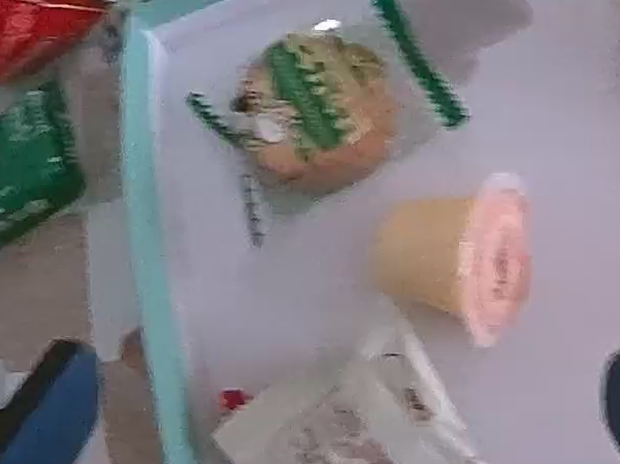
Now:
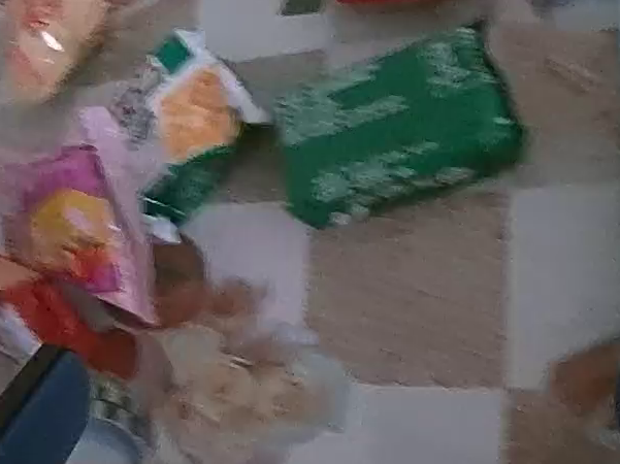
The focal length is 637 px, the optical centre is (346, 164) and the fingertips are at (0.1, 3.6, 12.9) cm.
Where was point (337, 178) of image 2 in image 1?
out of view
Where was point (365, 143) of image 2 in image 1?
out of view
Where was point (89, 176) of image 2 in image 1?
out of view
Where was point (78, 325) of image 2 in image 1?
out of view
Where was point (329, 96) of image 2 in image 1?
out of view
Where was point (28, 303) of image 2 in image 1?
out of view
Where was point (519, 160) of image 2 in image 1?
[84, 185]
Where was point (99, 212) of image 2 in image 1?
out of view
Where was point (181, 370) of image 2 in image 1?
out of view
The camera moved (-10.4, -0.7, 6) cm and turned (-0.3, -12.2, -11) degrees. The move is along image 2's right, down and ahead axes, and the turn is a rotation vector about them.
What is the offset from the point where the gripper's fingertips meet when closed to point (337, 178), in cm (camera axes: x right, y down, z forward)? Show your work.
In image 1: out of view, so can't triangulate
Estimated depth ≈ 19.0 cm
Right of the camera = (x - centre x) · depth / focal length = (337 - 346) · 19.0 / 637 = -0.3 cm
Down from the camera = (y - centre y) · depth / focal length = (178 - 164) · 19.0 / 637 = 0.4 cm
From the fingertips = (right, down, depth) - fingertips = (-0.3, 0.4, 19.0) - (0.1, 3.6, 12.9) = (-0.4, -3.2, 6.1) cm
Would the fingertips close on that exact spot? no
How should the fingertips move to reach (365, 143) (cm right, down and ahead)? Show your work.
In image 1: out of view, so can't triangulate
Estimated depth ≈ 19.1 cm
Right of the camera = (x - centre x) · depth / focal length = (365 - 346) · 19.1 / 637 = 0.6 cm
Down from the camera = (y - centre y) · depth / focal length = (143 - 164) · 19.1 / 637 = -0.6 cm
From the fingertips = (right, down, depth) - fingertips = (0.6, -0.6, 19.1) - (0.1, 3.6, 12.9) = (0.5, -4.2, 6.2) cm
Would the fingertips close on that exact spot? no
